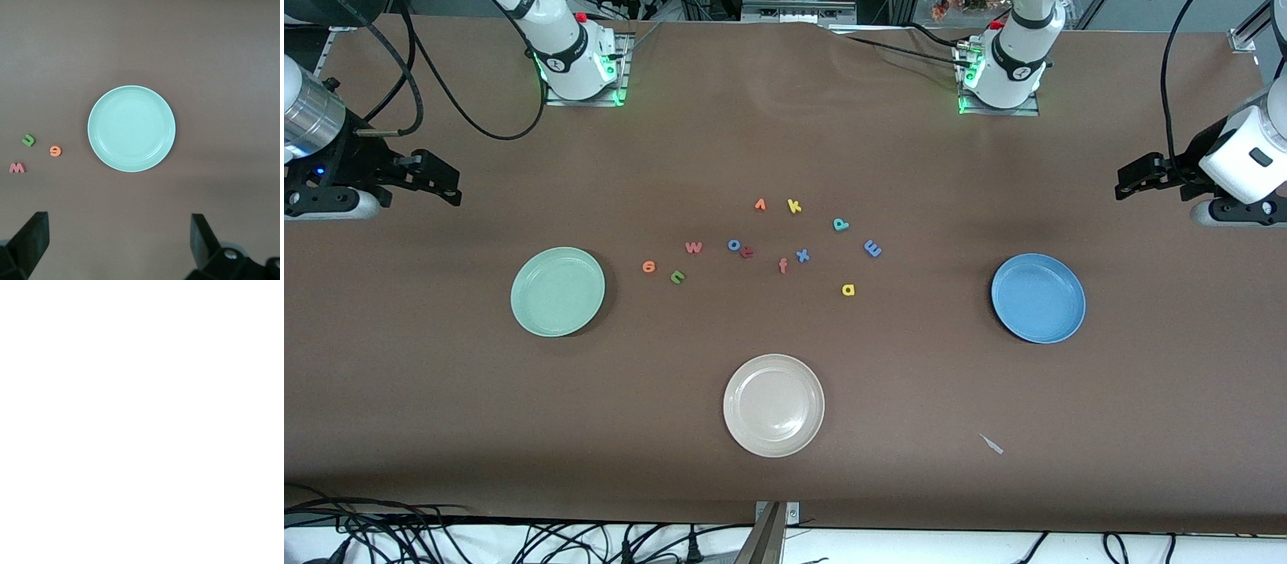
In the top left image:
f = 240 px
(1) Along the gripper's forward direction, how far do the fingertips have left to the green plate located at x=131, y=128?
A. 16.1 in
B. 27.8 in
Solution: A
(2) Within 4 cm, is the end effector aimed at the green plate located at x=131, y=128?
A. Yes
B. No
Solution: A
